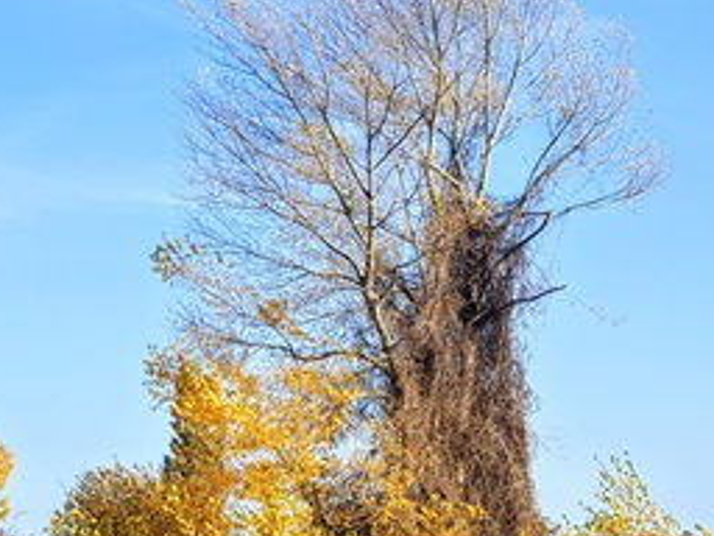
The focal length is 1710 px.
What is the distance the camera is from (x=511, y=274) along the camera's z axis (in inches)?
1078

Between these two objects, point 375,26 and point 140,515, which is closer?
point 140,515

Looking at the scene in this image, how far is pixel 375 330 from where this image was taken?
27198 millimetres

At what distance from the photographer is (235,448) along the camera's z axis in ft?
78.3

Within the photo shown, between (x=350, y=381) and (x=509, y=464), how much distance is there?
273 cm

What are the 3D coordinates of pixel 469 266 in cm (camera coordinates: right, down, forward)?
(180, -2, 2734)

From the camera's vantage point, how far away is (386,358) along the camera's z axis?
26.9 m

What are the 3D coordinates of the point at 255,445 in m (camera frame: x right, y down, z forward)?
(-1.42, 2.47, 23.95)

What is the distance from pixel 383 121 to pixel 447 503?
638 cm

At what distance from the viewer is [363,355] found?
2691cm

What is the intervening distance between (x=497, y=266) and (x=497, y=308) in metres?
0.68

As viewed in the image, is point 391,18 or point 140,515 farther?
point 391,18

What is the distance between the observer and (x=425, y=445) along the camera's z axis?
2550cm

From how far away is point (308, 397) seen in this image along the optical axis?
979 inches

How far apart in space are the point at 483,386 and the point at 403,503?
3111 mm

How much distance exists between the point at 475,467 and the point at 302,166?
5436mm

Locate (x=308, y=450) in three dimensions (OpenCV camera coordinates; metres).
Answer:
(-0.69, 2.58, 24.31)

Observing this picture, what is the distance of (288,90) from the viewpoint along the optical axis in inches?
1072

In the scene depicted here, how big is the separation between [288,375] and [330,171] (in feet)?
12.7

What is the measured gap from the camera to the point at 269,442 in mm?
23954
